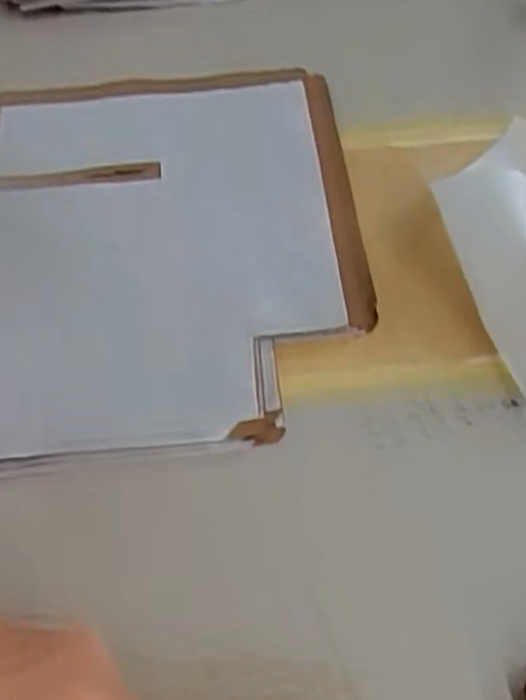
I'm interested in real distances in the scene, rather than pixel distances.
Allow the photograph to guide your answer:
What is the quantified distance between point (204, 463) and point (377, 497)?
0.255 feet

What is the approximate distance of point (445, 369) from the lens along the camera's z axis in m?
0.360

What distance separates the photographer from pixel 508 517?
0.314 meters

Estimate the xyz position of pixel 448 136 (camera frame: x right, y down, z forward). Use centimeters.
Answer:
(10.8, -12.0, 45.3)

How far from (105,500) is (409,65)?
1.266 feet

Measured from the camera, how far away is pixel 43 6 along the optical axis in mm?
535

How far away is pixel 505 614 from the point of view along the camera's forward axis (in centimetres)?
29.0

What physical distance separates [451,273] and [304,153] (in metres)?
0.108

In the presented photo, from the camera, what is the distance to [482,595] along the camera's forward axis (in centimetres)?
29.6

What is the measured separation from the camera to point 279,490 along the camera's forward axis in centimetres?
32.9

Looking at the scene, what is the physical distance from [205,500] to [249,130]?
224mm

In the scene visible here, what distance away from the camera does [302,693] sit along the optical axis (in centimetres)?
27.7

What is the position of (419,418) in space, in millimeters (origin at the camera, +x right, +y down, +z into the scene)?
(72, 33, 343)

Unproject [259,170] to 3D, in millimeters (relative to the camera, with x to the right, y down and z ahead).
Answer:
(0, -94, 431)

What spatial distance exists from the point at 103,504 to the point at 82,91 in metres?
0.270

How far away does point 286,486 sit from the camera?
33.0cm

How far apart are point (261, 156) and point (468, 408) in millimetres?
185

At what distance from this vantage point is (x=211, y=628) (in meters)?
0.295
